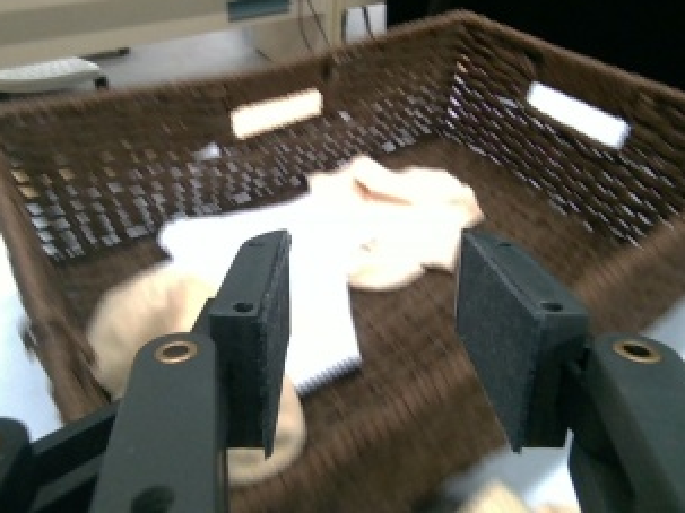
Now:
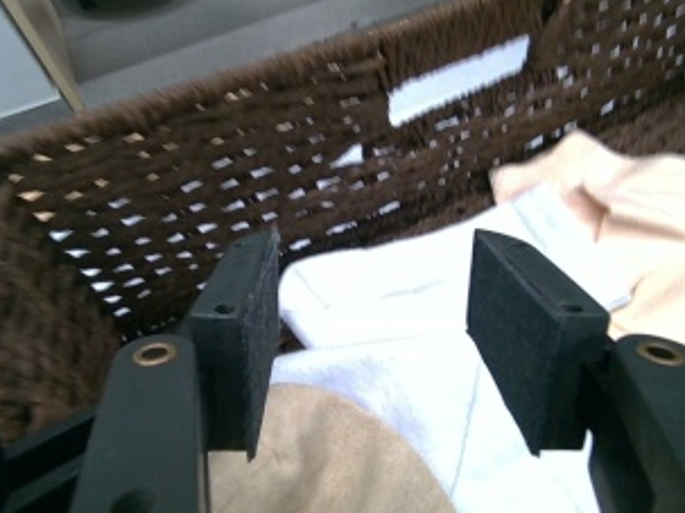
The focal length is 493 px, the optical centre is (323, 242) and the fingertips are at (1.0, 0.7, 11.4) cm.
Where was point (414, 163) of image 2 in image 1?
[253, 162]
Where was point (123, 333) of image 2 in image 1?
[56, 266]
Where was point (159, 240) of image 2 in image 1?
[84, 194]
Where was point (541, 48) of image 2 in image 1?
[327, 98]
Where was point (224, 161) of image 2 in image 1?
[129, 142]
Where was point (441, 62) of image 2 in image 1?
[262, 97]
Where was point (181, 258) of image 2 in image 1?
[96, 209]
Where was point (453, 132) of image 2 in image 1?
[277, 144]
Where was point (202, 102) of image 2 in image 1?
[118, 103]
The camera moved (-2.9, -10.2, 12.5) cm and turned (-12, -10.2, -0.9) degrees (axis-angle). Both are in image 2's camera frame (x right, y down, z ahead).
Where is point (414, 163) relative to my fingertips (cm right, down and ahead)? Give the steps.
Match in image 1: (253, 162)
Lens distortion: small
Corrected for the turn = (253, 162) rotated by (12, 10.2, 0.9) degrees = (342, 51)
Parallax in y = 51 - 163 = -112 px
Pixels from centre = 51 - 242 = -191 px
Depth = (focal length * move down - pixels from centre * move ahead) / parallax = (493 * (-10.2) - (-191) * 12.5) / (-112) = (-5028.6 - (-2387.5)) / (-112) = -2641.1 / (-112) = 23.6 cm
Right of the camera = (x - centre x) * depth / focal length = (414 - 323) * 23.6 / 493 = 4.4 cm
Down from the camera = (y - centre y) * depth / focal length = (163 - 242) * 23.6 / 493 = -3.8 cm
Offset = (right, down, depth) - fingertips = (4.4, -3.8, 23.6) - (1.0, 0.7, 11.4) = (3.4, -4.5, 12.2) cm
Between the fingers? no
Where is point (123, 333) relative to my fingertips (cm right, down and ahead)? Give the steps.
Match in image 1: (56, 266)
Lens distortion: small
Corrected for the turn = (56, 266) rotated by (12, 10.2, 0.9) degrees = (159, 161)
Parallax in y = 161 - 333 = -172 px
Pixels from centre = 161 - 242 = -81 px
Depth = (focal length * move down - pixels from centre * move ahead) / parallax = (493 * (-10.2) - (-81) * 12.5) / (-172) = (-5028.6 - (-1012.5)) / (-172) = -4016.1 / (-172) = 23.3 cm
Right of the camera = (x - centre x) * depth / focal length = (123 - 323) * 23.3 / 493 = -9.5 cm
Down from the camera = (y - centre y) * depth / focal length = (333 - 242) * 23.3 / 493 = 4.3 cm
Offset = (right, down, depth) - fingertips = (-9.5, 4.3, 23.3) - (1.0, 0.7, 11.4) = (-10.5, 3.6, 11.9) cm
Between the fingers? no
